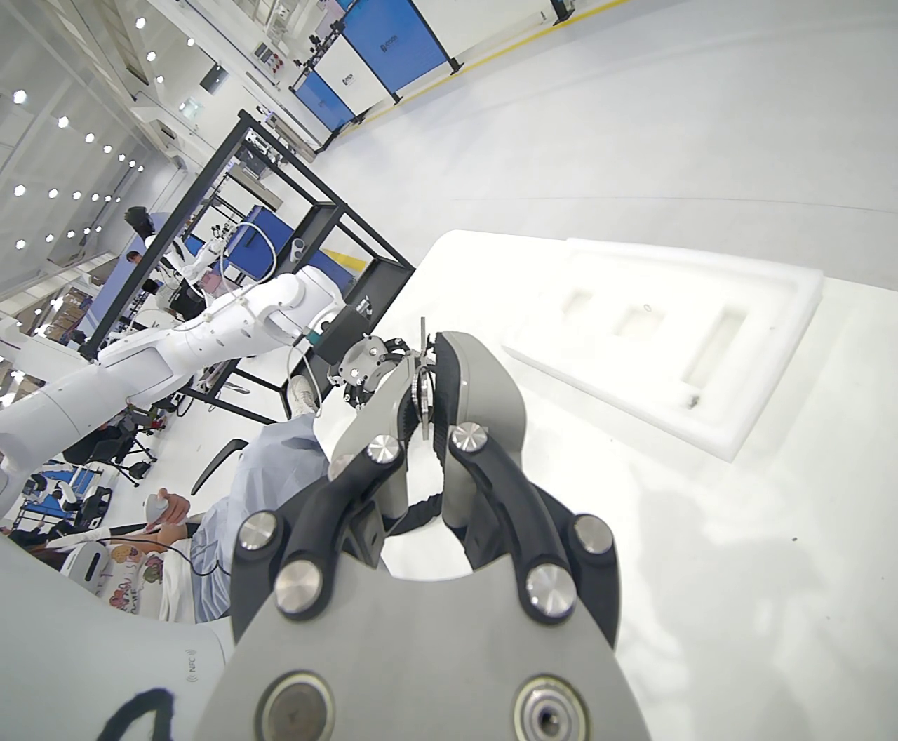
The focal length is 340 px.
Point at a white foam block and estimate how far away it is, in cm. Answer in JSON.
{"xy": [687, 340], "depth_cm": 36.4}
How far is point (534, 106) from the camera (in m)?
2.032
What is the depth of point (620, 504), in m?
0.360
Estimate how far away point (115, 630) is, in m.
0.313
